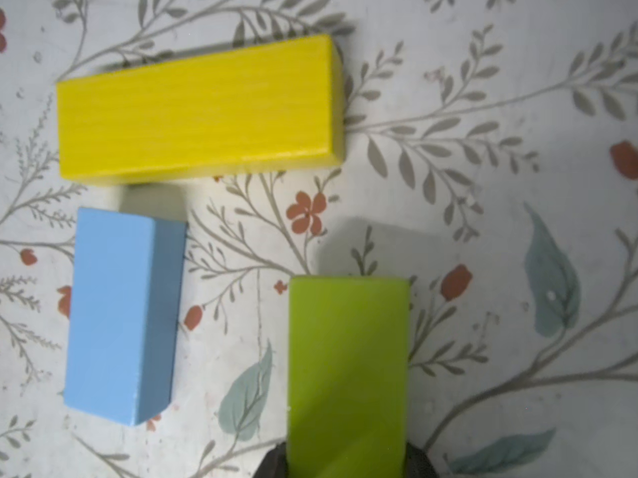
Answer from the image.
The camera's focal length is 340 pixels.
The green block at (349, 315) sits 85 millimeters from the camera.
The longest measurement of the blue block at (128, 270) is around 59 millimeters.
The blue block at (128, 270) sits 101 millimeters from the camera.
